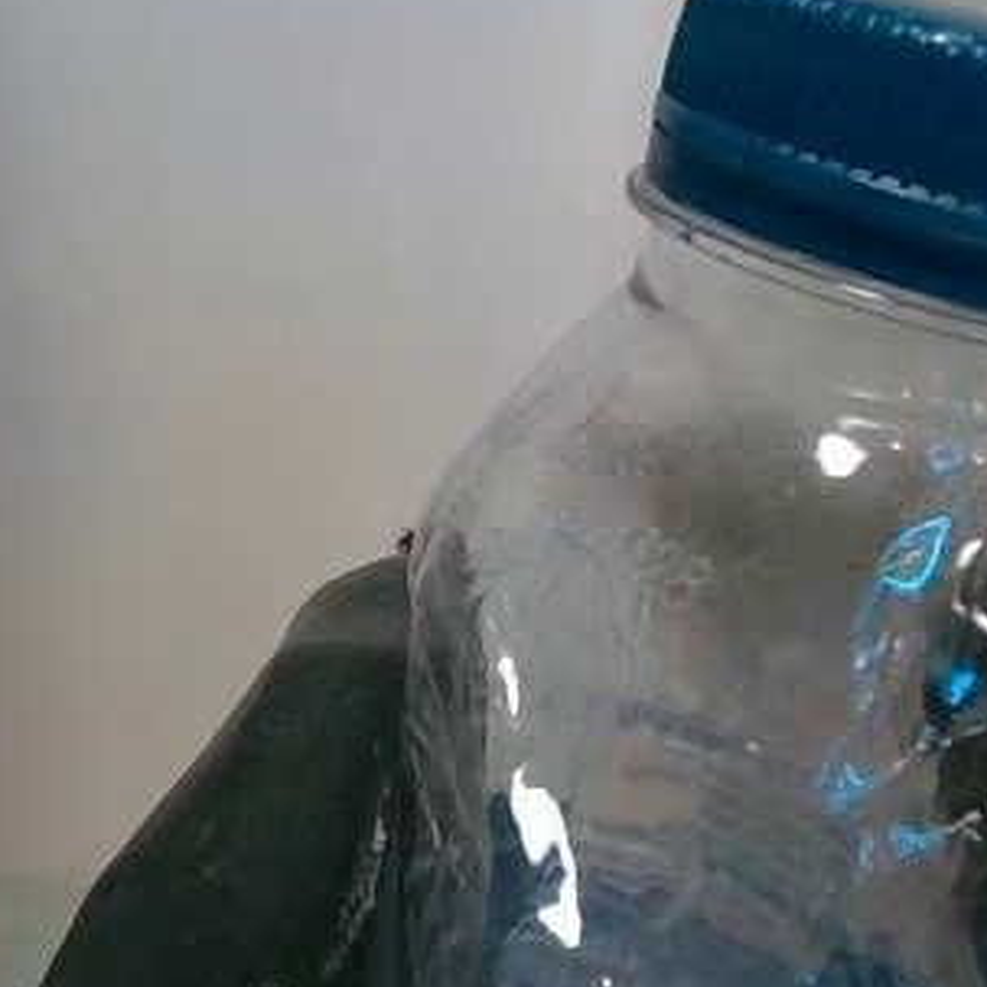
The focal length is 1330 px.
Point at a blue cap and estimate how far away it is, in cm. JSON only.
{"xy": [946, 131], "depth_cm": 6.3}
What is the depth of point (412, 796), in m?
0.072
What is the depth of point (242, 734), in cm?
7.2
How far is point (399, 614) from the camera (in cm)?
8.1
